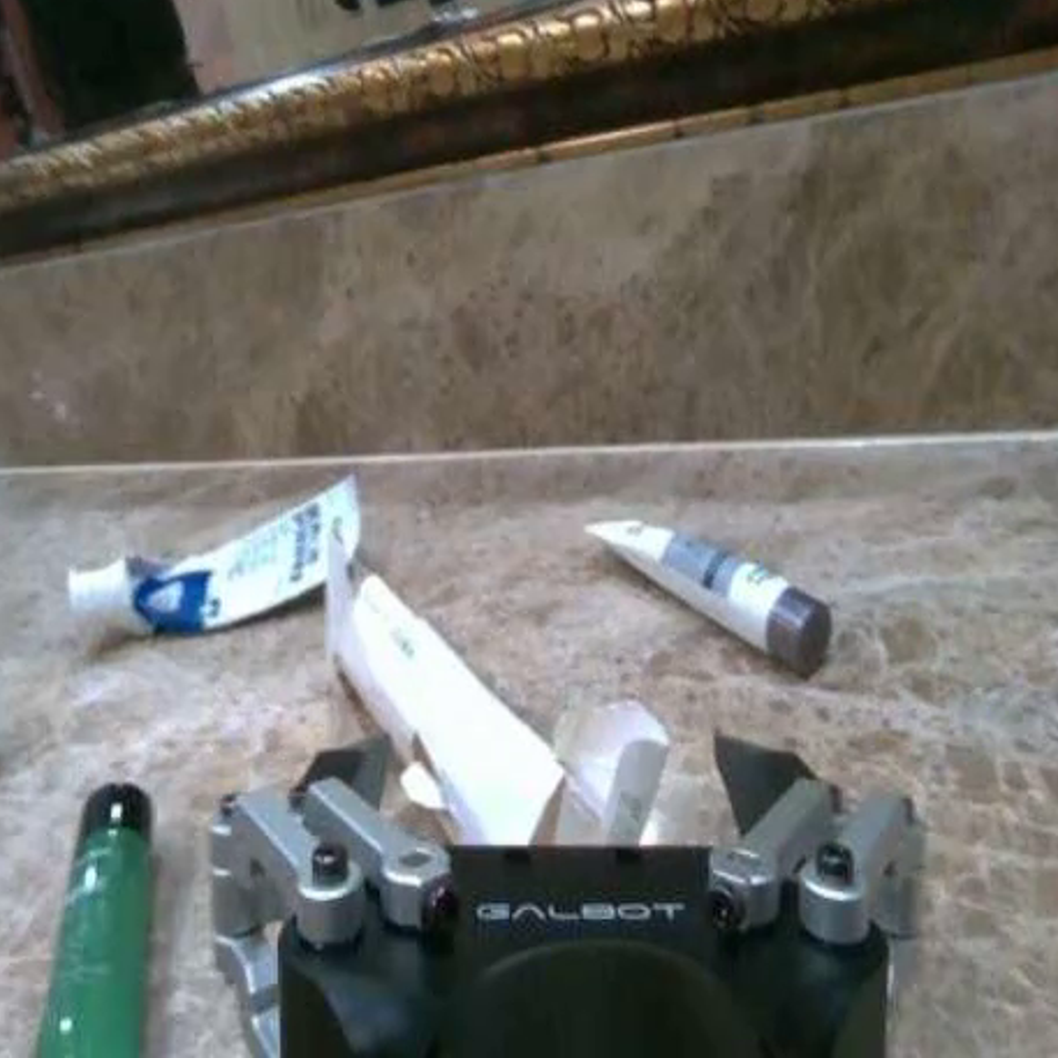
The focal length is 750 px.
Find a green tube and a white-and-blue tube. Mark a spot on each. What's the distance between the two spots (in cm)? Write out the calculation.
Green tube: at (107, 920), depth: about 23.2 cm
White-and-blue tube: at (218, 572), depth: about 39.9 cm
Gap in the image plane: about 7.9 cm
Depth gap = 39.9 - 23.2 = 16.7 cm
Total distance = sqrt(gap in the image plane^2 + depth gap^2) = sqrt(7.9^2 + 16.7^2) = 18.5 cm
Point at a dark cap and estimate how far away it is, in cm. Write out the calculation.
Pixel: (799, 630)
Opposite edges: (769, 617), (827, 646)
Apparent size = sqrt((827 - 769)^2 + (646 - 617)^2) = 65 px
Physical size: about 2.3 cm
Distance from the camera = focal length * physical size / apparent size = 750 * 2.3 / 65 = 26.5 cm
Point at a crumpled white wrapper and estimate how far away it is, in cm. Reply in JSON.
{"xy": [461, 723], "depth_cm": 24.5}
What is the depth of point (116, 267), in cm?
52.1
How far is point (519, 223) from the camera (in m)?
0.412
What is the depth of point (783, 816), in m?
0.150
